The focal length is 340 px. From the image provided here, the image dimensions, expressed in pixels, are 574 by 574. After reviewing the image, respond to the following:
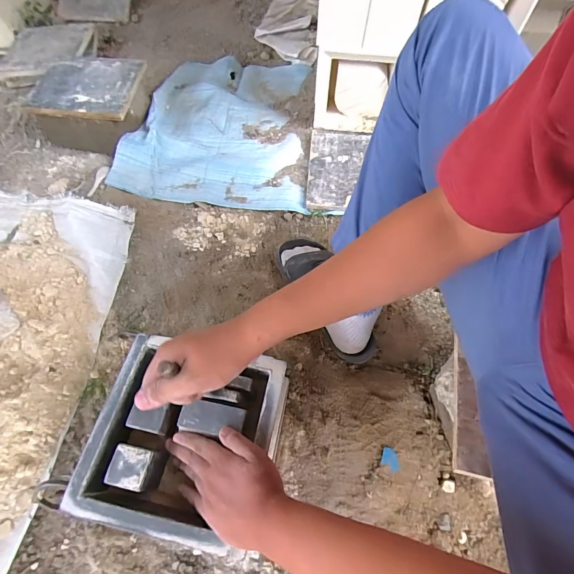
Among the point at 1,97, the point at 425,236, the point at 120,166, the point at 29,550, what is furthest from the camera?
the point at 1,97

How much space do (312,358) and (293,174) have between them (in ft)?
1.578

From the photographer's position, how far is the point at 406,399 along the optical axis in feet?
1.967

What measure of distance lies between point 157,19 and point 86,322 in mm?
1139

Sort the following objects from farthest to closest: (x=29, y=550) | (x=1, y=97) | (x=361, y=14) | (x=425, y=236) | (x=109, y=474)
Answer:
(x=1, y=97) → (x=361, y=14) → (x=29, y=550) → (x=109, y=474) → (x=425, y=236)

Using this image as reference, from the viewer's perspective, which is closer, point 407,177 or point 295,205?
point 407,177

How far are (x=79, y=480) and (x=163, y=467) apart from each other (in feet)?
0.352

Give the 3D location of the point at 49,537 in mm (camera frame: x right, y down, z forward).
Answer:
(-351, 370, 508)

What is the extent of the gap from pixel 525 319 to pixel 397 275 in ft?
0.467

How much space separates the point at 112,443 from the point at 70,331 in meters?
0.256

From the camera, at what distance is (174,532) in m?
0.417

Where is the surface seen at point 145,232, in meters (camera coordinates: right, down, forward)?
(-0.329, -0.127, 0.802)

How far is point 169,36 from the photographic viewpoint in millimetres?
1161

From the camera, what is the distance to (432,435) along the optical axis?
1.873ft

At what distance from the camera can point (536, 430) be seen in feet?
1.065

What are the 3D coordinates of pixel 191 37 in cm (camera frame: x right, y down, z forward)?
(-32.4, -84.8, 116.9)

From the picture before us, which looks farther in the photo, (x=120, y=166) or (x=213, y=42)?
(x=213, y=42)

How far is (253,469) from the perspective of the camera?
0.408 meters

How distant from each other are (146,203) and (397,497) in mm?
800

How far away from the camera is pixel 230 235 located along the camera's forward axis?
0.791 m

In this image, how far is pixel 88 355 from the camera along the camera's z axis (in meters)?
0.637

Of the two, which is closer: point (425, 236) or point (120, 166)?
point (425, 236)

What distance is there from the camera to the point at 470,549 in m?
0.506
